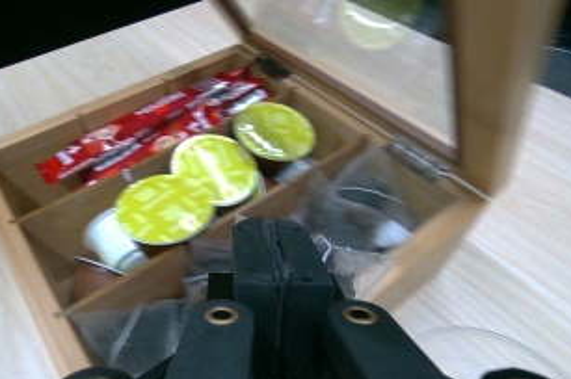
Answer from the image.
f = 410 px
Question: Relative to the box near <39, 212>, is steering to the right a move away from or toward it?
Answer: Away from

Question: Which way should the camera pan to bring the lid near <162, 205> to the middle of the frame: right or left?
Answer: Left

